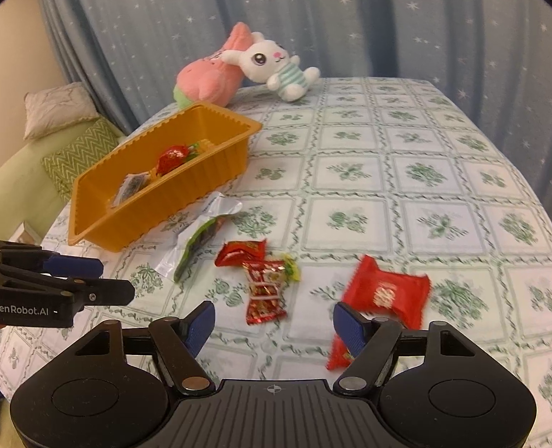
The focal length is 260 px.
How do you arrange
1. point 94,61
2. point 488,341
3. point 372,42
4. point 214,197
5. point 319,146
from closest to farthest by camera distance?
point 488,341, point 214,197, point 319,146, point 372,42, point 94,61

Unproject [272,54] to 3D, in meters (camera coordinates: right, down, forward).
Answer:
(-0.006, -0.347, 0.469)

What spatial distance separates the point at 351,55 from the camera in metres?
0.584

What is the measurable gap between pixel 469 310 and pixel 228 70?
22.66 inches

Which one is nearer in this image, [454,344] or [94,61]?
[454,344]

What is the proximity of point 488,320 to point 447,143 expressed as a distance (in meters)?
0.275

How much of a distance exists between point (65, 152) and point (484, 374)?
1.447 meters

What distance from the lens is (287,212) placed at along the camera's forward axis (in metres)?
0.289

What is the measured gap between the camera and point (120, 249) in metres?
0.302

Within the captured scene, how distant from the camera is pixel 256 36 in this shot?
0.490 m

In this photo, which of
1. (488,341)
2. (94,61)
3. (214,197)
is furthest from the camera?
(94,61)

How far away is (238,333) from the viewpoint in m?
0.200

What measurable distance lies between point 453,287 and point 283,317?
146mm

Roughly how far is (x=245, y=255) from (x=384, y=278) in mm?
122

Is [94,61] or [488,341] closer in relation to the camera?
[488,341]

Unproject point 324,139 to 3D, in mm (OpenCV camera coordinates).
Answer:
(72, -127, 382)

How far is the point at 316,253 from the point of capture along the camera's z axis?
0.243m

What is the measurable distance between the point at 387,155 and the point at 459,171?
10.2cm

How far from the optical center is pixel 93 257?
30.7 centimetres

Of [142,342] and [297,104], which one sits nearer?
[142,342]

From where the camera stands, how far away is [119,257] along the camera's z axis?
29.6cm

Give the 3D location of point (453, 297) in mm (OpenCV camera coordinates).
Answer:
(146, 58, 179)

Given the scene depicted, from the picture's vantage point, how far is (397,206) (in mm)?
264
